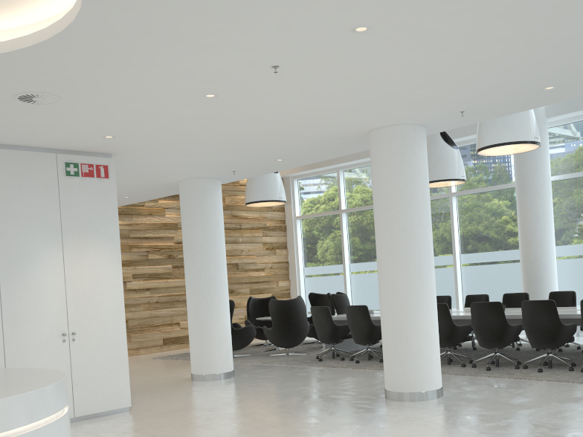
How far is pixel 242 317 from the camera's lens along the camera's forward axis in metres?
16.8

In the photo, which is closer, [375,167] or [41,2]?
[41,2]

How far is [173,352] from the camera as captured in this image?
14.8 metres

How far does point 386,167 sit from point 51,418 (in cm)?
505

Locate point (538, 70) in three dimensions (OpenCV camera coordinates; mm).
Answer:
(2125, -1267, 5786)

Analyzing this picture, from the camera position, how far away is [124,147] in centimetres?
778

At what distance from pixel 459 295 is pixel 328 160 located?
15.7 feet

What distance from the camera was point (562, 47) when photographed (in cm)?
525

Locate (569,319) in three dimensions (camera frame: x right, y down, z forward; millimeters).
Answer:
(4063, 1463, 9442)

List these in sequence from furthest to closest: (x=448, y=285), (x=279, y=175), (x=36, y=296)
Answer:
(x=448, y=285), (x=279, y=175), (x=36, y=296)

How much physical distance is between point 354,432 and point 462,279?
9573mm

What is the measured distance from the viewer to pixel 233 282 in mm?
16701

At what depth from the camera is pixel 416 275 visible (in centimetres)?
731

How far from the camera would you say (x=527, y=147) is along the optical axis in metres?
9.33

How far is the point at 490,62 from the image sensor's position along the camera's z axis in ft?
18.0

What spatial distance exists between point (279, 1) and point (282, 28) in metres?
0.43

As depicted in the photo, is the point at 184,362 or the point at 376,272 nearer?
the point at 184,362

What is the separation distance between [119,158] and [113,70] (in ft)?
11.0

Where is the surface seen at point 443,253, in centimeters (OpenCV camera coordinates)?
(352, 82, 1521)

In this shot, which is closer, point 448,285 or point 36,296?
point 36,296

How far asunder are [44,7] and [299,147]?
14.1 feet

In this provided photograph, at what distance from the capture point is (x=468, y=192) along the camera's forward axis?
1465 cm

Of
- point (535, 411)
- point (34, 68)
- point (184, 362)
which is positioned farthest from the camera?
point (184, 362)
